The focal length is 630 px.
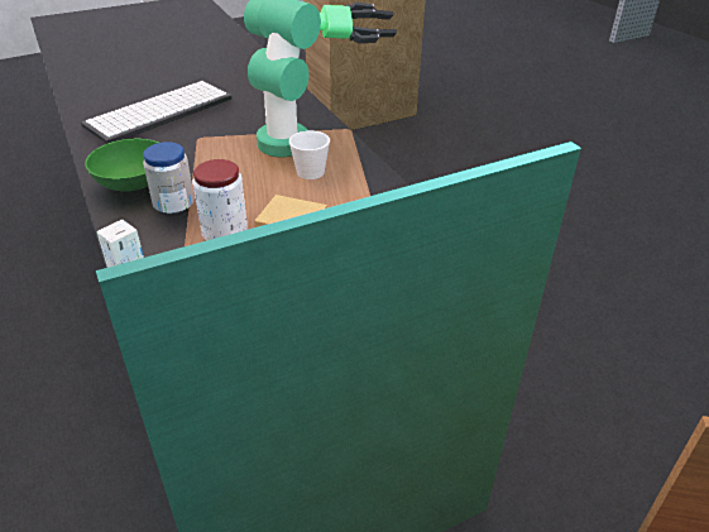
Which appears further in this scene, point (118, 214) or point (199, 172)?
point (118, 214)

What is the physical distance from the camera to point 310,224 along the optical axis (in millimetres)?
739

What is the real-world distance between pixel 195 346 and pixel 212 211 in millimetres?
405

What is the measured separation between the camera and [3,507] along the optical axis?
146.6 cm

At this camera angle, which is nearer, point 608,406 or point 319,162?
point 319,162

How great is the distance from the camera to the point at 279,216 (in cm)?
117.6

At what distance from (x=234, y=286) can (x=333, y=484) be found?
517mm

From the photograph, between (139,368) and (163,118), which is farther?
(163,118)

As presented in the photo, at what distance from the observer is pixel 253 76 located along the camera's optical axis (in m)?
1.346

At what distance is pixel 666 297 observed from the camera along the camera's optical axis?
6.739 ft

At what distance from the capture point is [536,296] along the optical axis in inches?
41.37

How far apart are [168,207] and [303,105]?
1.829 feet

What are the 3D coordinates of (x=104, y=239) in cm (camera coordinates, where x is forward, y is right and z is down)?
(87.0, -34.6, -3.7)

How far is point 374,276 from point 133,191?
2.302ft

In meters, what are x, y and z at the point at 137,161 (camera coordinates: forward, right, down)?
(1.381, -0.479, -0.231)

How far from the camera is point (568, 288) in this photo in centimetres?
208.2

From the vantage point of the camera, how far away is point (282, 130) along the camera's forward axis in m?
1.407
